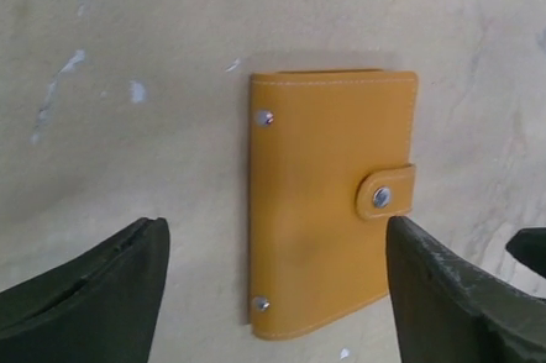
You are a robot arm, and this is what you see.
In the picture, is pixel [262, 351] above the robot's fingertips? no
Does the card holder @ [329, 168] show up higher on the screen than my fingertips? yes
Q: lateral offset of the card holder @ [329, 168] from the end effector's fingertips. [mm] 18mm right
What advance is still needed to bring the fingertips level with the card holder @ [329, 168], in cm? roughly 5.0cm
